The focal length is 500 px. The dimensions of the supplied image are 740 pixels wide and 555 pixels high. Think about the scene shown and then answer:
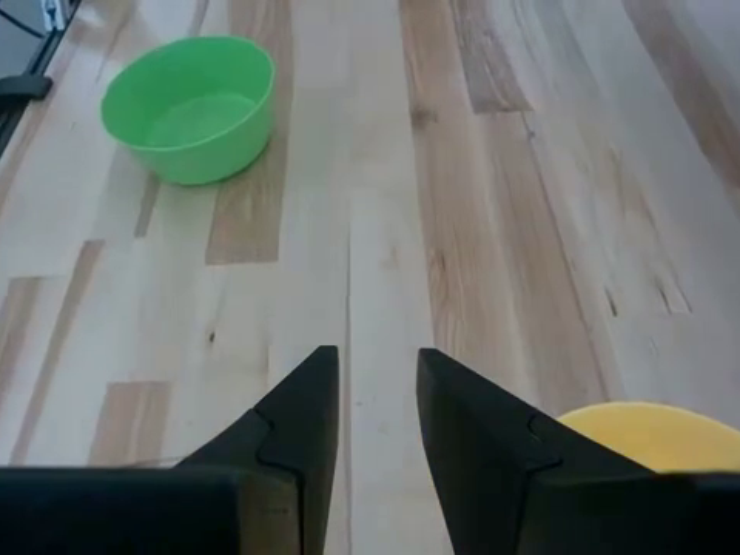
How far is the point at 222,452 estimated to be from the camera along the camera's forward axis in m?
0.061

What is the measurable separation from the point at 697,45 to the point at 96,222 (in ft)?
1.464

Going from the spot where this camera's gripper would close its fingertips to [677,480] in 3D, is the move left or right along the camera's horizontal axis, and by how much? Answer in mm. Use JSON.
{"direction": "right", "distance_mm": 21}

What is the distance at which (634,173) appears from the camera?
1.044 ft

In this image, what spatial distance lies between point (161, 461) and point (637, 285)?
0.262 m

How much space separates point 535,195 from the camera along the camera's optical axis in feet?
1.029

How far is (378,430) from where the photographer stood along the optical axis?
0.790ft

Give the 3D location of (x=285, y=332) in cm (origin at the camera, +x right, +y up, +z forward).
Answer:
(-4.7, -3.0, 27.3)

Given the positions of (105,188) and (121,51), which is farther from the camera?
(121,51)

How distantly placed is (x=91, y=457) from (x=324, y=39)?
359 mm

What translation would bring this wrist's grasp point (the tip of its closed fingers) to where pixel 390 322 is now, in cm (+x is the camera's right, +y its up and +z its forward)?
(0.9, -0.5, 16.3)

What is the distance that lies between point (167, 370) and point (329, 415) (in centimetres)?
21.4

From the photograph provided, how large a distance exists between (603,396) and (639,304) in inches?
2.26

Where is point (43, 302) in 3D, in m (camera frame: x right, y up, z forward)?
(-0.203, -0.016, 0.293)

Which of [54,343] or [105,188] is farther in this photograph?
[105,188]

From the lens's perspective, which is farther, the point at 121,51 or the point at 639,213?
the point at 121,51

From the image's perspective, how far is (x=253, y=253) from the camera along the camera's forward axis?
303 mm

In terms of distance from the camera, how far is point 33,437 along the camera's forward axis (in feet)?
0.812

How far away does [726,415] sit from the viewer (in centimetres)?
23.6

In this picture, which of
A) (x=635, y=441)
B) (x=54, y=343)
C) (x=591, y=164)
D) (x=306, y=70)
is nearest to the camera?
(x=635, y=441)

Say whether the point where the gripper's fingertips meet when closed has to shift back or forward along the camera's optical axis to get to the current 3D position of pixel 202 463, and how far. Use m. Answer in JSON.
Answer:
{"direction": "back", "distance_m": 0.052}

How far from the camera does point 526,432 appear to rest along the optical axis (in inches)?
2.73

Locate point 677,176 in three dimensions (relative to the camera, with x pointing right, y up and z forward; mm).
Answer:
(185, 61, 314)

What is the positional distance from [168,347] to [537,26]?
0.368 meters

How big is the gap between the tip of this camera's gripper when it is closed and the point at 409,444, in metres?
0.141

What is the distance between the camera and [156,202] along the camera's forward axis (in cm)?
33.3

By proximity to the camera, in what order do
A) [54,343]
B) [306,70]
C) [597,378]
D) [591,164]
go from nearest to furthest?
1. [597,378]
2. [54,343]
3. [591,164]
4. [306,70]
